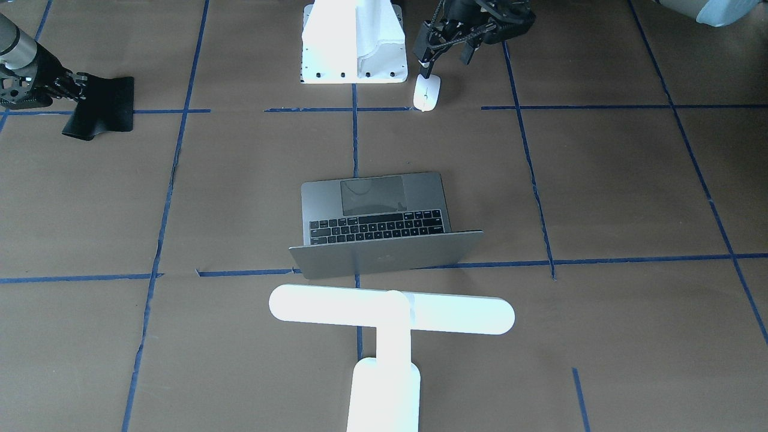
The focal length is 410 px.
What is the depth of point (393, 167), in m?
0.936
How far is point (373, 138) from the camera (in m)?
0.967
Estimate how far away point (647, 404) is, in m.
0.755
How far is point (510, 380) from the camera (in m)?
0.761
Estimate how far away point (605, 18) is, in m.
1.174
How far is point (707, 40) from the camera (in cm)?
114.6
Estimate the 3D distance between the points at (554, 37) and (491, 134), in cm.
38.2
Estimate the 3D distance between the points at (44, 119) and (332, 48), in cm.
68.0
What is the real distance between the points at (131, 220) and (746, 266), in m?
1.294
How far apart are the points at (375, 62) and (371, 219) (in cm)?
42.9
